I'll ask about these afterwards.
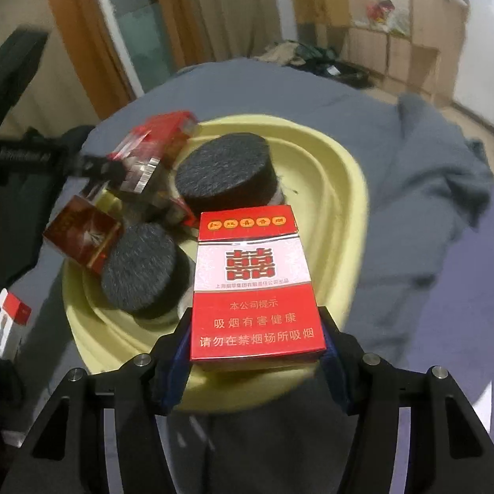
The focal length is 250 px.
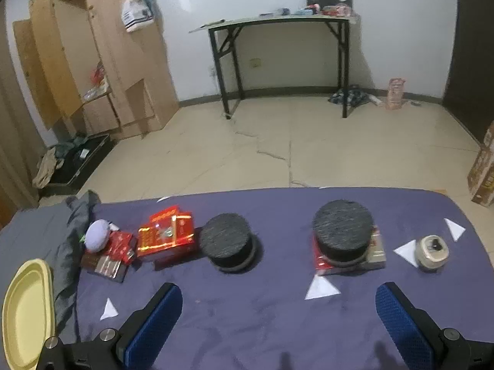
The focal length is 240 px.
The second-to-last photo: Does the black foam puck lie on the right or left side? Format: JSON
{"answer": "left"}
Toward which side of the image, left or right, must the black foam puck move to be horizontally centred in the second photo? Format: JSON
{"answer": "left"}
